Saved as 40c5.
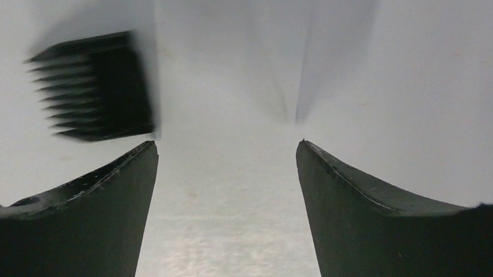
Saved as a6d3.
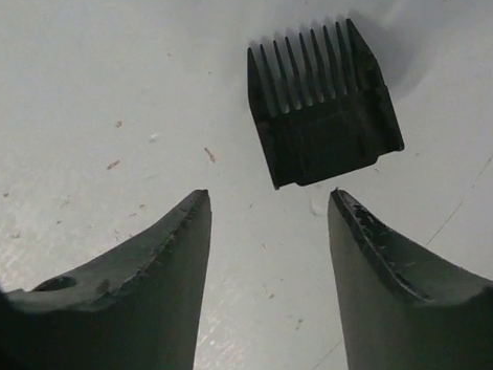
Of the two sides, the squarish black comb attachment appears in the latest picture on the right.
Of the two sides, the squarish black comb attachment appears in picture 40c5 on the left.
